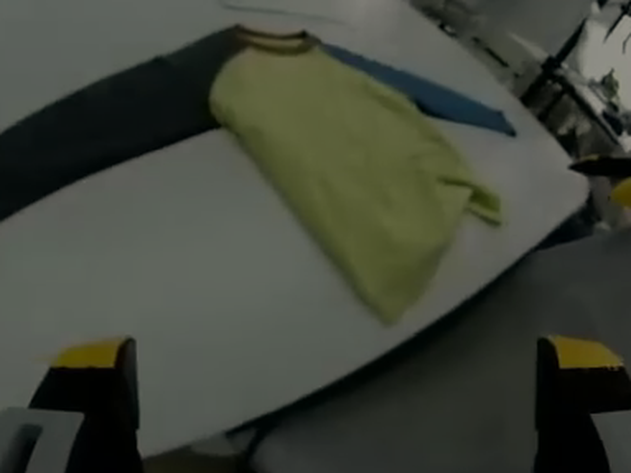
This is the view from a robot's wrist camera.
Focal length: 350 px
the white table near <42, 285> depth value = 184 millimeters
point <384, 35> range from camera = 669 millimeters
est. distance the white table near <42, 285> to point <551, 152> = 896 millimeters
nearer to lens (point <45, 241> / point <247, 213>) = point <45, 241>
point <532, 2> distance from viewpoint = 3249 millimeters
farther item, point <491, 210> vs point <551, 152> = point <551, 152>
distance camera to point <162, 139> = 290 millimeters
